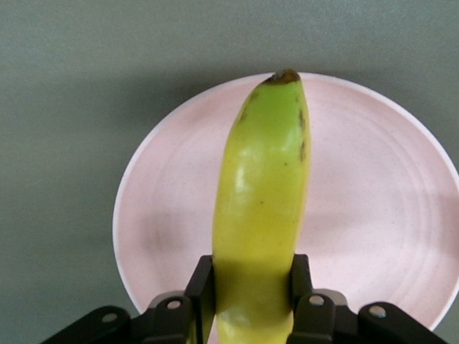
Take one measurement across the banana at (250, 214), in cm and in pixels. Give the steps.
Real size ≈ 3.3 cm
Opposite edges: (215, 211), (301, 220)
Size in pixels = √((301 - 215)² + (220 - 211)²) = 86 px
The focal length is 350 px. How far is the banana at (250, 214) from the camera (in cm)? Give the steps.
Distance from the camera = focal length × real size / size in pixels = 350 × 3.3 / 86 = 13.4 cm
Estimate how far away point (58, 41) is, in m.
0.194
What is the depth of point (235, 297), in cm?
13.3
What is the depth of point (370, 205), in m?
0.205
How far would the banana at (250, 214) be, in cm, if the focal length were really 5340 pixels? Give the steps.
Distance from the camera = focal length × real size / size in pixels = 5340 × 3.3 / 86 = 204.9 cm
